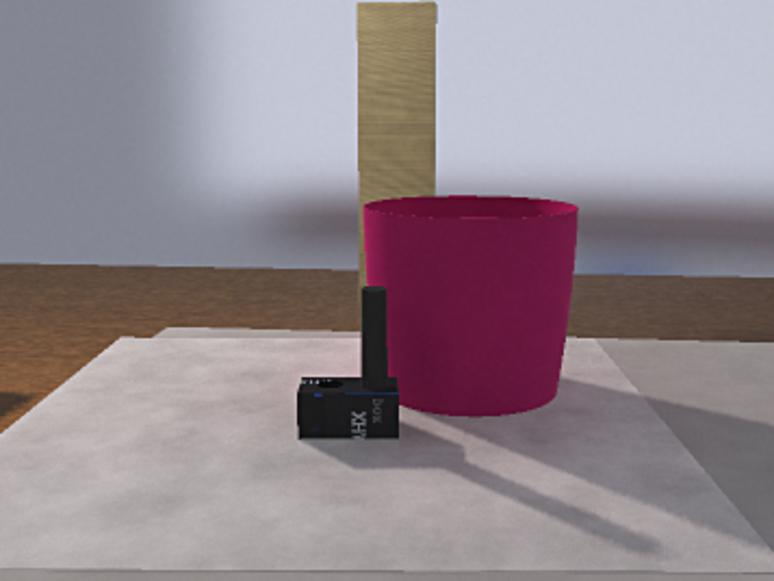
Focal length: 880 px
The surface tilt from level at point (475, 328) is 85 degrees.
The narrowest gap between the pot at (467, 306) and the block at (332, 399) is 21mm.
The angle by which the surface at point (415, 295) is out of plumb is 4 degrees.
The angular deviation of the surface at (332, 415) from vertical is 0 degrees.
